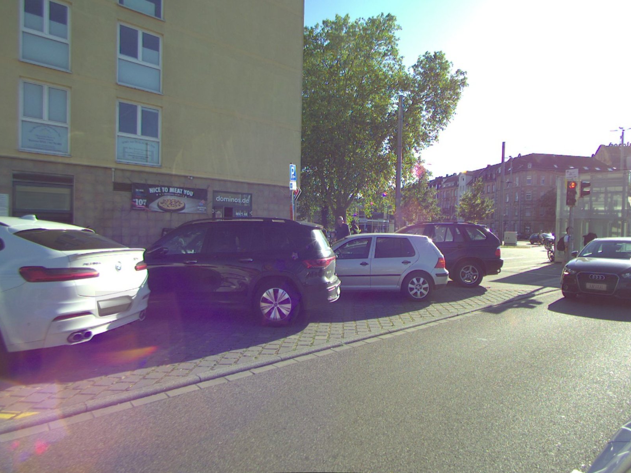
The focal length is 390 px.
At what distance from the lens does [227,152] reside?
1693cm

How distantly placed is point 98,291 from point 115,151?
11599 mm

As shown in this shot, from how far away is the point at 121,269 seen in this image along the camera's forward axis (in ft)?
15.3

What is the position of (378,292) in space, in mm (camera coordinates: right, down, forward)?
(1514, 1282, 9337)

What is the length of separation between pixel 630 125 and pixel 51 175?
188ft

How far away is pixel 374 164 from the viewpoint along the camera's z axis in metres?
29.7

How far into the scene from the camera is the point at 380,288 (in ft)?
27.7

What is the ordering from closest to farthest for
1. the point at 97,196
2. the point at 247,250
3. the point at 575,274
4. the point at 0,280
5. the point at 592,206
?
the point at 0,280
the point at 247,250
the point at 575,274
the point at 97,196
the point at 592,206

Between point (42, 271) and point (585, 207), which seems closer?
point (42, 271)

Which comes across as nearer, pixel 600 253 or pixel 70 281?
pixel 70 281

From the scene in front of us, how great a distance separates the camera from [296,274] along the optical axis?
5998mm

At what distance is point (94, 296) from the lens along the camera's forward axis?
4190 mm

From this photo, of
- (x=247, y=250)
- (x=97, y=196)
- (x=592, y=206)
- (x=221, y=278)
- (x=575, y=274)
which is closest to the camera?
(x=247, y=250)

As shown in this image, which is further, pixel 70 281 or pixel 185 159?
pixel 185 159

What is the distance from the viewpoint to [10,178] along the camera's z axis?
40.3ft

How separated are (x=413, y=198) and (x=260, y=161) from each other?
14691mm

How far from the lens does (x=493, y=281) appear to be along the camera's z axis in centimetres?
1128

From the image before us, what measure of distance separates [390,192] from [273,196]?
2845 cm

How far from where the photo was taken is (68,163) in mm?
13271

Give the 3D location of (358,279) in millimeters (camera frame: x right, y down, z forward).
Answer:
(923, 897, 8449)

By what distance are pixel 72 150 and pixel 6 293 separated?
1128 cm

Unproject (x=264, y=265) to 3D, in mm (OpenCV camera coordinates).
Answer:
(-778, 432, 6036)

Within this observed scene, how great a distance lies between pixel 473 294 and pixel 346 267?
305cm
